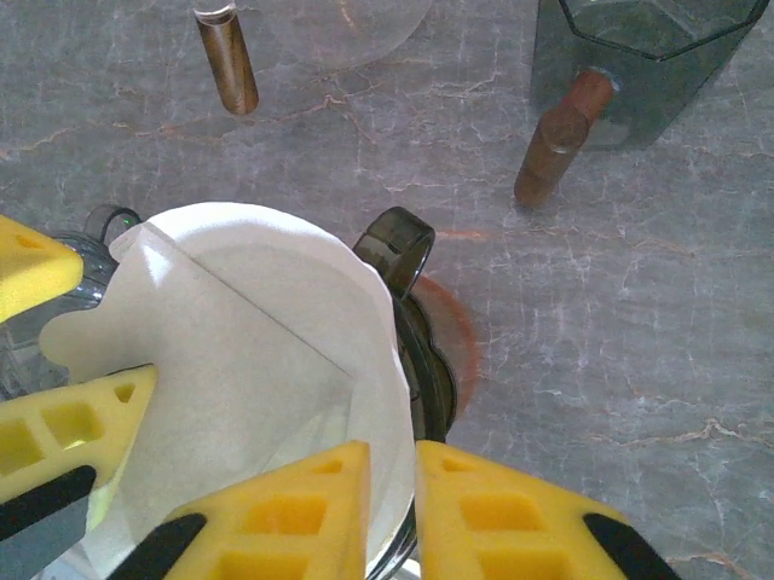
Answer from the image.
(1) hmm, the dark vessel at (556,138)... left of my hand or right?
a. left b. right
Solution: b
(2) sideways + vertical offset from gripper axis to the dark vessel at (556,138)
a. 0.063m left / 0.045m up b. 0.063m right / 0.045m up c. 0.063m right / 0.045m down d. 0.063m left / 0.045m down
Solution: b
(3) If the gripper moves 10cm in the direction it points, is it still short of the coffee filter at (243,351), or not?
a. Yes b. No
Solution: b
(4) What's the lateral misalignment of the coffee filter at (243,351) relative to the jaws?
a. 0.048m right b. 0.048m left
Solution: b
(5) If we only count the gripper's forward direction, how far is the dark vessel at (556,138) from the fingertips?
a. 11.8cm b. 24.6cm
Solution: a
